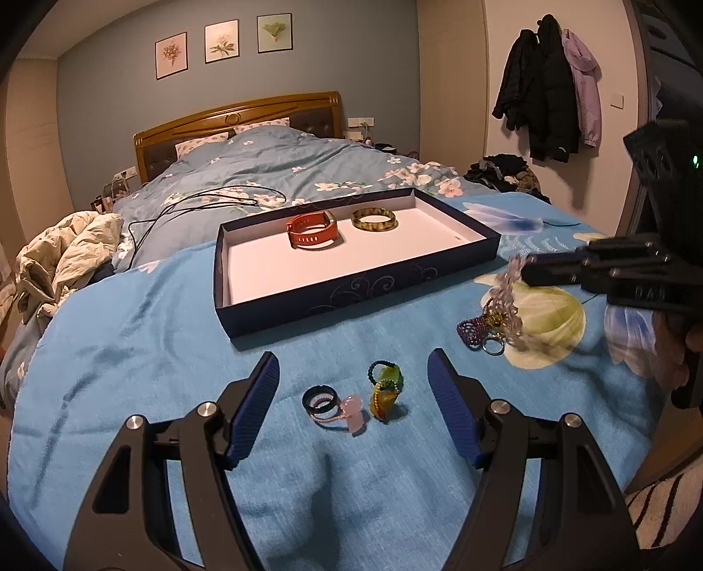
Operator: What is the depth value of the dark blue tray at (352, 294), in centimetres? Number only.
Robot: 23
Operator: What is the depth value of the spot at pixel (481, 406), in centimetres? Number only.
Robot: 7
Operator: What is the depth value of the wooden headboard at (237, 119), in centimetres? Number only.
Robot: 174
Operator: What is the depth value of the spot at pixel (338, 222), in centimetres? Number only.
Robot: 37
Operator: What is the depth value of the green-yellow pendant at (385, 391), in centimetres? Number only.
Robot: 15
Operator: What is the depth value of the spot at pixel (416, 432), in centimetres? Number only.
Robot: 14
